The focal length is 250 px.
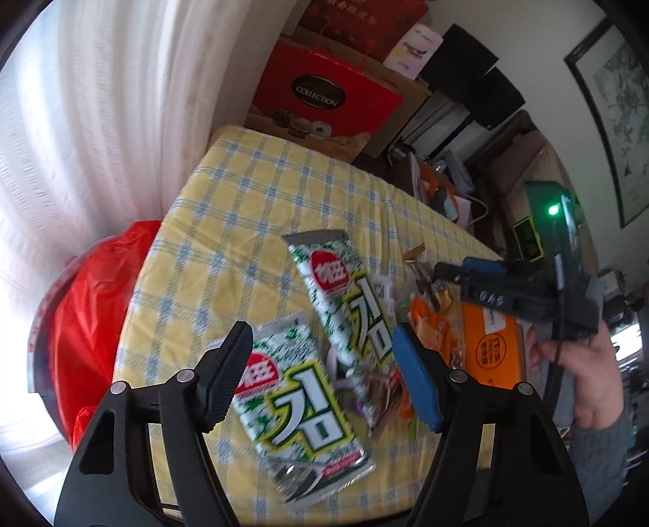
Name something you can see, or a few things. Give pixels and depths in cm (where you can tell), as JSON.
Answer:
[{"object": "yellow checked tablecloth", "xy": [252, 211], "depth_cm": 22.4}, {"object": "red plastic bag", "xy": [89, 308]}, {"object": "orange box", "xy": [491, 345], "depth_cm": 23.3}]

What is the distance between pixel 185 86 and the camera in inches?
6.36

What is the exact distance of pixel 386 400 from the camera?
14.7 centimetres

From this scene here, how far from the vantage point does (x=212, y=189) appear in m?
0.215

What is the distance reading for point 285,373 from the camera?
16.2 centimetres

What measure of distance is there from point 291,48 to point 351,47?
15.7 cm

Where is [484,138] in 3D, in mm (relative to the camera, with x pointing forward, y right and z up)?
(878, 751, 568)

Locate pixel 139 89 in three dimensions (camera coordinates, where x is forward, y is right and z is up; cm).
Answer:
(14.0, -16.6, 15.6)

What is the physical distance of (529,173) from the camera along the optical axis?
27.95 inches

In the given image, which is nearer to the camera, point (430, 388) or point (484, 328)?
point (430, 388)

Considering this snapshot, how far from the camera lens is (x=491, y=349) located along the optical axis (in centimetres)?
23.1

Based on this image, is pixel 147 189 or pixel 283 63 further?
pixel 283 63

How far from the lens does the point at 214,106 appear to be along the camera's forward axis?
0.717ft

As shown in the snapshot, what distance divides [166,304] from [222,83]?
8.96 inches

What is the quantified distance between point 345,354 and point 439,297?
17.9 centimetres

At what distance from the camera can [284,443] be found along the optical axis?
137mm

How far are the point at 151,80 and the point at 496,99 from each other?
3.134 feet

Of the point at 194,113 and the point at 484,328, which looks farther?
the point at 484,328
